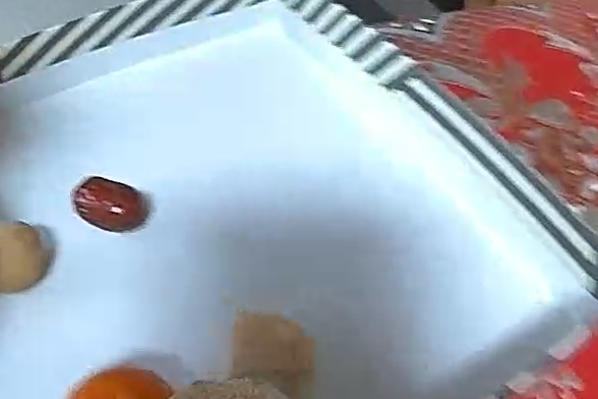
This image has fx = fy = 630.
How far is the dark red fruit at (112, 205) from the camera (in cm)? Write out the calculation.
Actual size ≈ 3.0 cm
Edge pixels: (73, 193), (147, 217)
Size in the image = √((147 - 73)² + (217 - 193)²) = 78 px
Depth = focal length · actual size / size in the image = 630 · 3.0 / 78 = 24.2 cm
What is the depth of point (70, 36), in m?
0.26
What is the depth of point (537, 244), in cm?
21.3
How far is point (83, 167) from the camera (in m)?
0.25
